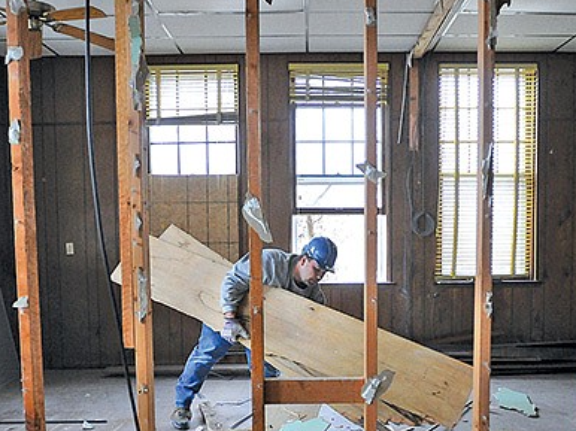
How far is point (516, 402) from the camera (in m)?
5.016
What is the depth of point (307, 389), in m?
2.467
